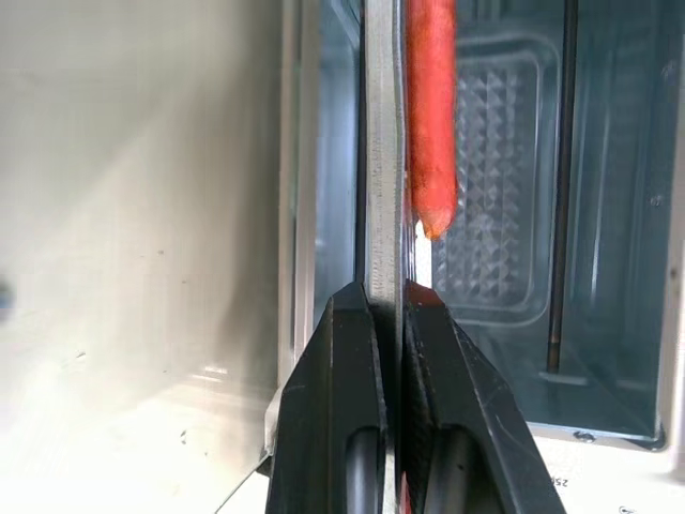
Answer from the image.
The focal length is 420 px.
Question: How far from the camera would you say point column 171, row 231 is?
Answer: It's 0.209 m away.

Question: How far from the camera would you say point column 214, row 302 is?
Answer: It's 0.236 m away.

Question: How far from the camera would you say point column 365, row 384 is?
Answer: It's 0.062 m away.

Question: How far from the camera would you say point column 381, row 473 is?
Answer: It's 0.062 m away.

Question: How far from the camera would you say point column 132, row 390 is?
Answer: It's 0.186 m away.

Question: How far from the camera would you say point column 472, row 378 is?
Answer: It's 0.063 m away.

